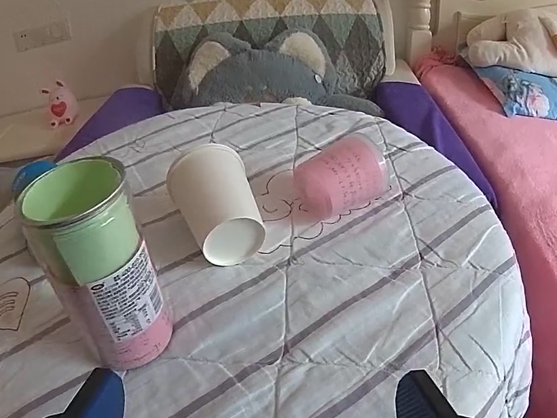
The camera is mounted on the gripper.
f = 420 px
Give an estimate of the overall length of the white paper cup seen at column 217, row 211.
Answer:
about 10.7 cm
Estimate the white paper cup seen at column 217, row 211's real width, not how big it looks in the image.
Answer:
about 6.0 cm
Does the striped quilted cloth or the pink cup seen at column 337, row 177 sit farther from the camera?
Answer:
the pink cup
